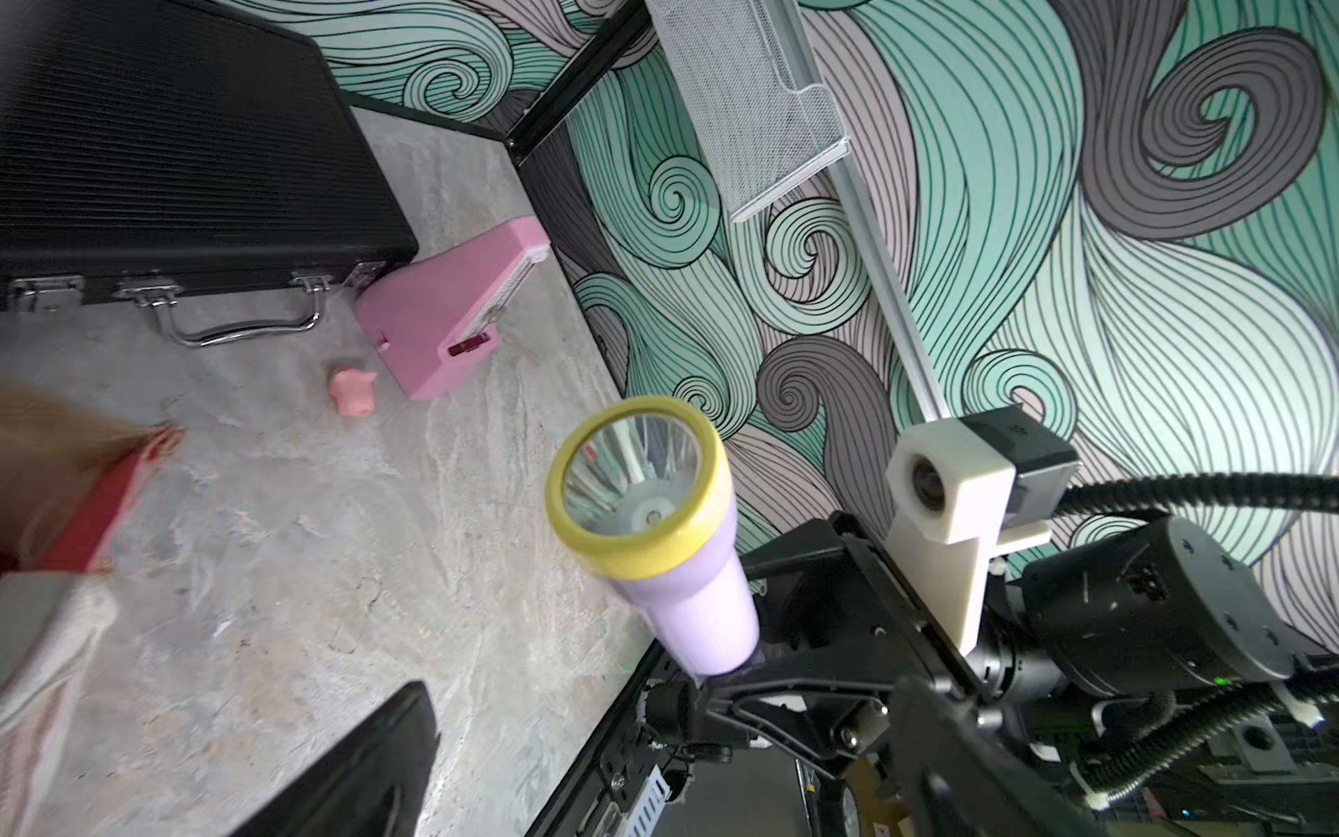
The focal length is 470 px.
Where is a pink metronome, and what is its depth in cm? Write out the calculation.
Pixel: (448, 319)
Endpoints: (438, 254), (492, 349)
Size in the image = √((492 - 438)² + (349 - 254)²) = 109 px
Real size ≈ 10.9 cm
Depth = focal length × real size / size in the image = 470 × 10.9 / 109 = 47.0 cm
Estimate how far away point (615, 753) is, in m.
0.524
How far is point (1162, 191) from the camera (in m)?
0.478
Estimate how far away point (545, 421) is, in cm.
61.3
